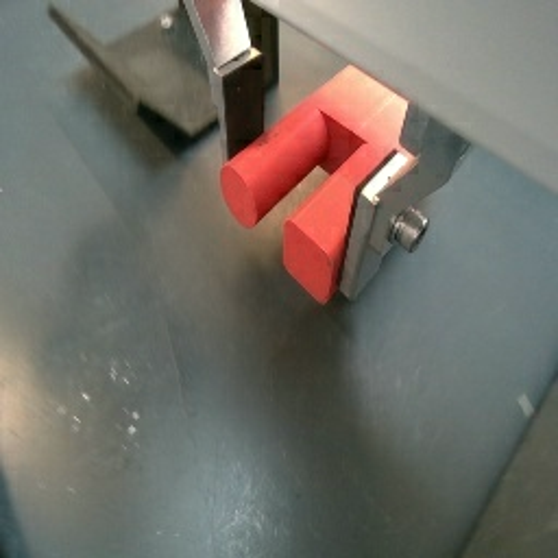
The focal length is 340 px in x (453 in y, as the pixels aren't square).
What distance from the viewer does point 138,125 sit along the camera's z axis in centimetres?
23.1

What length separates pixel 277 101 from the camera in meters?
0.239

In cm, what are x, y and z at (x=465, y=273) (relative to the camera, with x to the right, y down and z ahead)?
(9.7, -0.3, 17.1)

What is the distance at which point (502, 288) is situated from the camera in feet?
0.545

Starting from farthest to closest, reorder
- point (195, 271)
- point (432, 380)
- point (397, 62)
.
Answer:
point (195, 271) > point (432, 380) > point (397, 62)

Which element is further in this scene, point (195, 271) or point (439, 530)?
point (195, 271)

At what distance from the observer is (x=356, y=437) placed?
13.7cm

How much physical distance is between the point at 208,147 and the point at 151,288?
85mm

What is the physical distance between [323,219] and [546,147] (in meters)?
0.084

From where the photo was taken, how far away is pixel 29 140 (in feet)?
0.742

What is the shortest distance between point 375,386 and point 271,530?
6.1 centimetres

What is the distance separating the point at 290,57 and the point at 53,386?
0.231 metres

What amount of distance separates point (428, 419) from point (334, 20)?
120mm

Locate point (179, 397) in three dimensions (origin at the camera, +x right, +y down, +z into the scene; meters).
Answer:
(-0.040, 0.037, 0.146)

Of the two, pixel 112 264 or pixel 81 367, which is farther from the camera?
pixel 112 264

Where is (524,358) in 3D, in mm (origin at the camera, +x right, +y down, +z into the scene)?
(111, 26, 150)

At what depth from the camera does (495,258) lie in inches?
6.86

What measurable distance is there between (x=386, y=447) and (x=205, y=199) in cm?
13.5

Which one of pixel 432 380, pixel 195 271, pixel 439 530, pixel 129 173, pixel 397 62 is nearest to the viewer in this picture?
pixel 397 62

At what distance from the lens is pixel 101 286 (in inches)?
6.79

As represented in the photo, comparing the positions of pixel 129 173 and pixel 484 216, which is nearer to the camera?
pixel 484 216

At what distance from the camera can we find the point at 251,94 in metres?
0.146

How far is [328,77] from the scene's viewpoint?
0.824 feet
